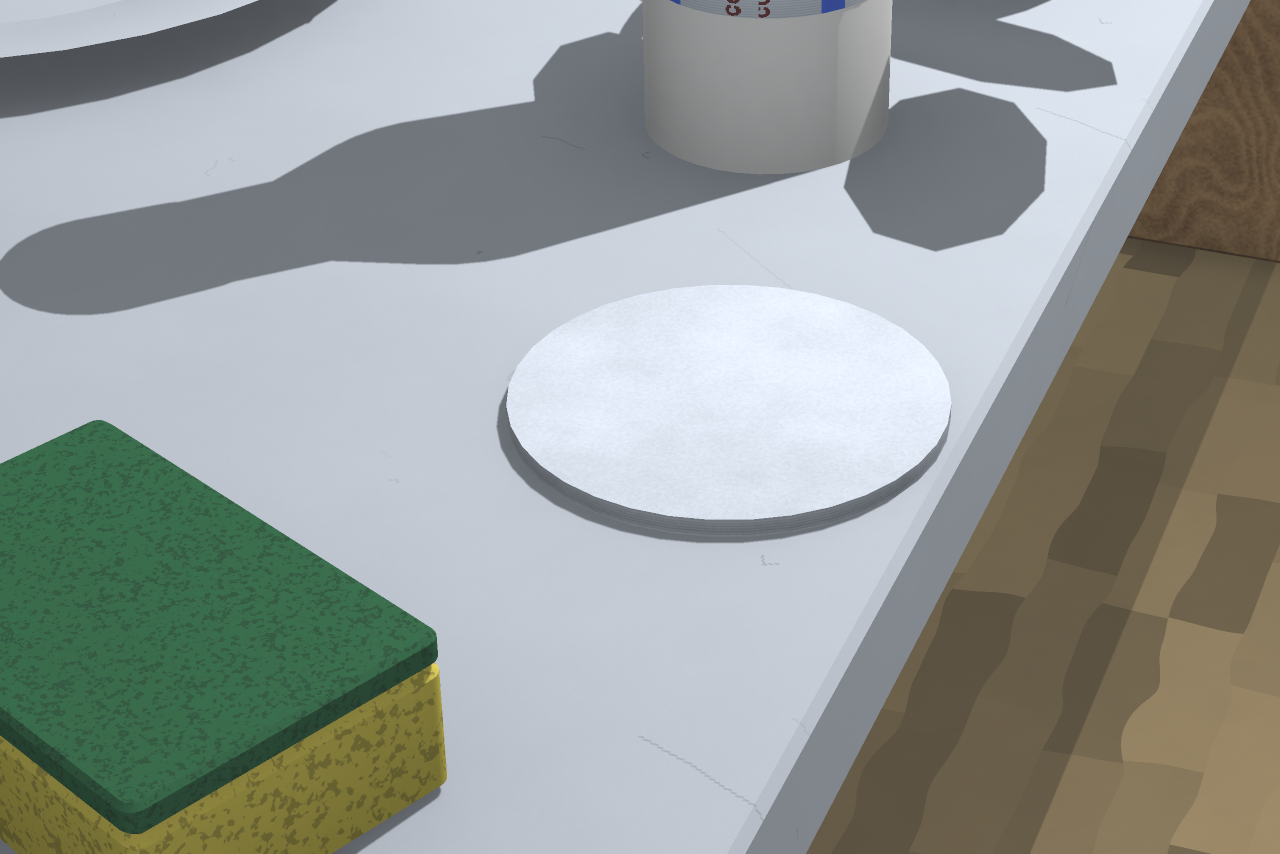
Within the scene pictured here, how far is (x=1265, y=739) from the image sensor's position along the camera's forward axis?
154.7 cm

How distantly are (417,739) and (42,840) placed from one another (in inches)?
2.42

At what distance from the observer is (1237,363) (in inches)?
74.76

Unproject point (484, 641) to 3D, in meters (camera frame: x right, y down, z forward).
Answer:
(-0.028, 0.039, 0.481)

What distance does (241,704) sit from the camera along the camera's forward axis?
0.415 meters

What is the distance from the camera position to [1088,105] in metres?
0.662

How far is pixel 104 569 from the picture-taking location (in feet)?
1.464

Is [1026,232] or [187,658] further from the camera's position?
[1026,232]

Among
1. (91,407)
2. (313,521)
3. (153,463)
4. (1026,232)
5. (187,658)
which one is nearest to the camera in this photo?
(187,658)

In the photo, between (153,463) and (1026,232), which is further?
(1026,232)

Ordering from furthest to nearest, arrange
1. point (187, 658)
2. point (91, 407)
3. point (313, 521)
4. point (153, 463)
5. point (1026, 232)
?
1. point (1026, 232)
2. point (91, 407)
3. point (313, 521)
4. point (153, 463)
5. point (187, 658)

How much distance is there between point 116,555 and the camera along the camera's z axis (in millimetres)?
449

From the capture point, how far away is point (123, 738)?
1.340ft

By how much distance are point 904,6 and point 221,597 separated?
340 mm

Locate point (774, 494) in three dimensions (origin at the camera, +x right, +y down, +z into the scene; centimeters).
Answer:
(2.6, 1.3, 51.2)

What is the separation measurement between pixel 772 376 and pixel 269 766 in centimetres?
17.1

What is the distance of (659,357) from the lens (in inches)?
21.88

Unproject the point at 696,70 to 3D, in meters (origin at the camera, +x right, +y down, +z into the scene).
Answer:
(0.013, -0.083, 0.625)

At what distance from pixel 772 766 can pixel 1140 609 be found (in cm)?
124.0

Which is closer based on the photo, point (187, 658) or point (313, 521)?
point (187, 658)

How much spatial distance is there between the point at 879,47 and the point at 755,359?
0.373ft

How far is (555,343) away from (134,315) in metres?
0.095

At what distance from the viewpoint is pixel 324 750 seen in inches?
16.53
